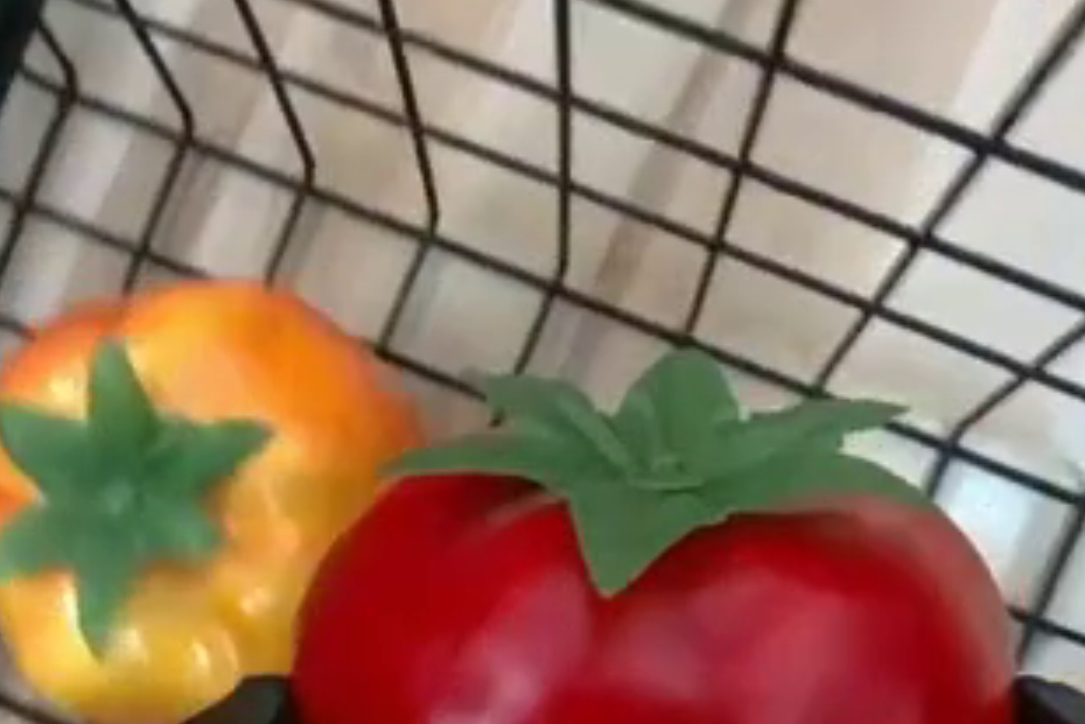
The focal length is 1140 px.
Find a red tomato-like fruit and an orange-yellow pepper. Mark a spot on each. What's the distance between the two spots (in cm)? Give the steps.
Red tomato-like fruit: at (656, 652), depth: about 8.7 cm
Orange-yellow pepper: at (197, 431), depth: about 17.2 cm
Offset in the image plane: about 6.6 cm
Depth offset = 17.2 - 8.7 = 8.5 cm
Straight-line distance = sqrt(offset in the image plane^2 + depth offset^2) = sqrt(6.6^2 + 8.5^2) = 10.8 cm
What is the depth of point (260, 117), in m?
0.236
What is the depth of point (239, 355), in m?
0.177
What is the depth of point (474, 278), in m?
0.233
